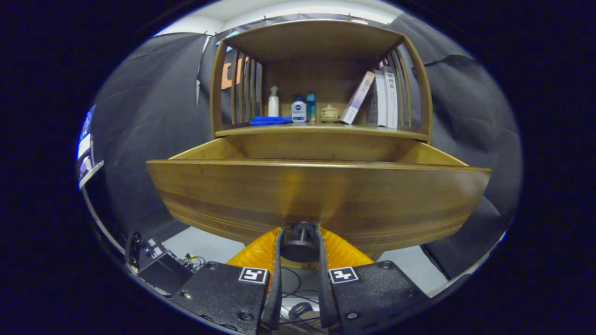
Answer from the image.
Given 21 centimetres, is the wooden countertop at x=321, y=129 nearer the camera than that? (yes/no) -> no
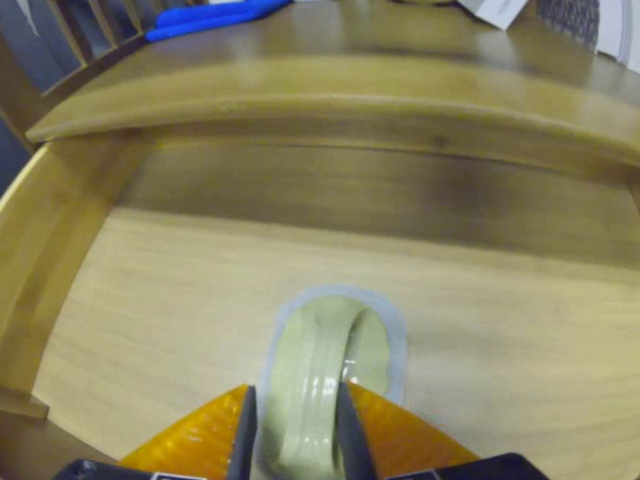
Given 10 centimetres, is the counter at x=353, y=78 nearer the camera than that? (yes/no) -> no
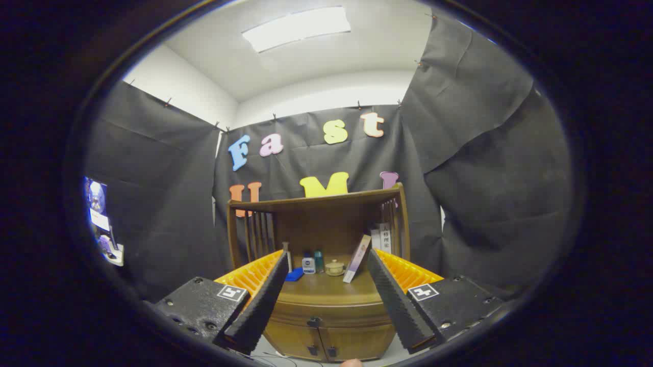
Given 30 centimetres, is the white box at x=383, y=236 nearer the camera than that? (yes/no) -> no
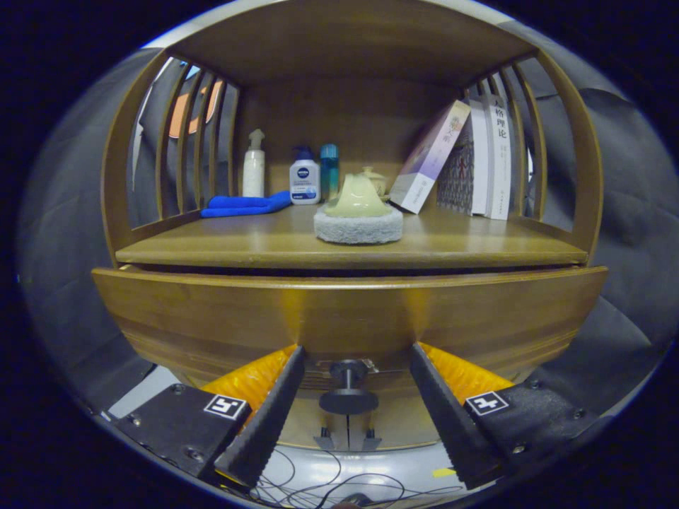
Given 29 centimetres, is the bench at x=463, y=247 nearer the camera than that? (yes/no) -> yes
